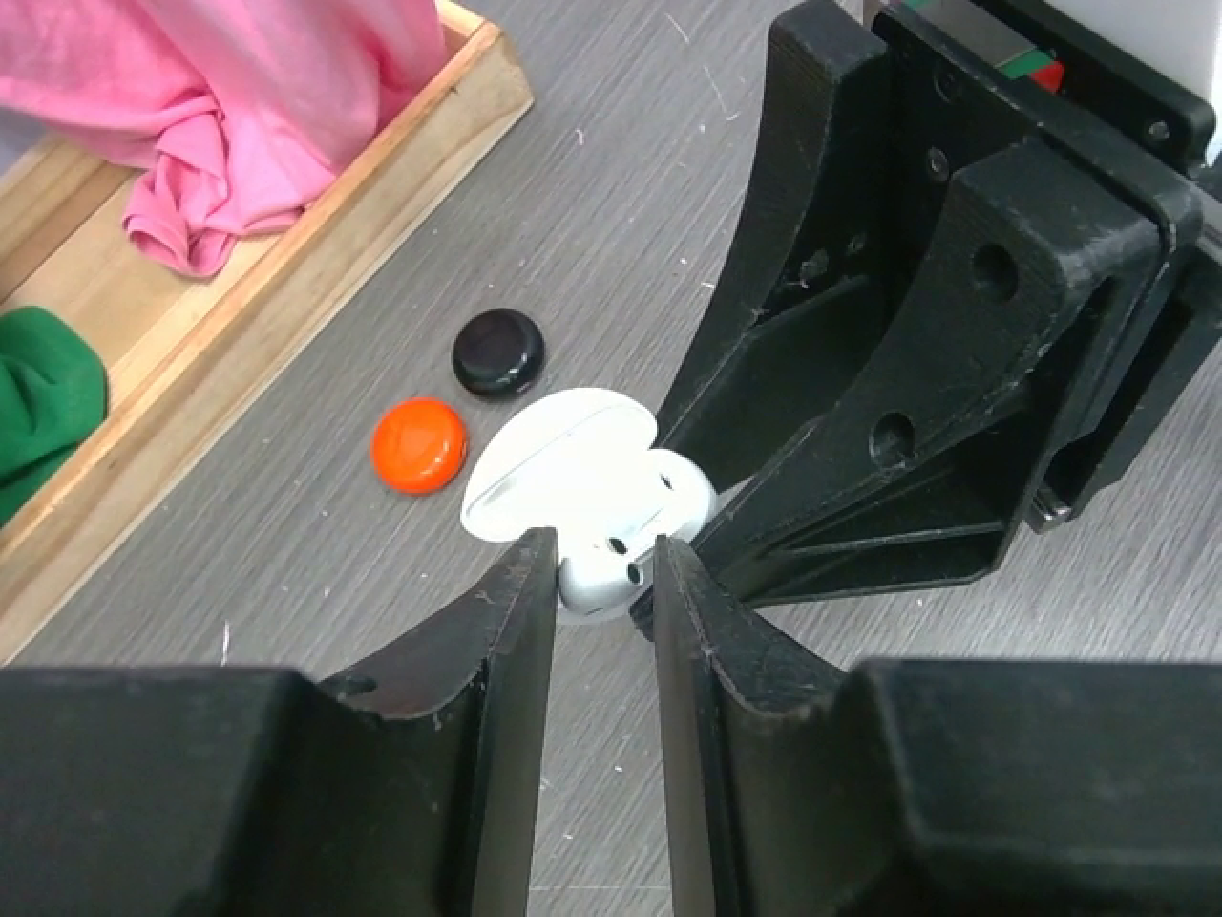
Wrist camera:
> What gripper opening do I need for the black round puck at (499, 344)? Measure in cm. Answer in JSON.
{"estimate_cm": 4.7}
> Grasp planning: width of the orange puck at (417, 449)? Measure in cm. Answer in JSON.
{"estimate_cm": 4.8}
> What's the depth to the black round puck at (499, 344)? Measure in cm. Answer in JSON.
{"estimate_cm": 37.9}
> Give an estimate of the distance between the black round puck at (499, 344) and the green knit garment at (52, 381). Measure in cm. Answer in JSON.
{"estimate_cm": 29.4}
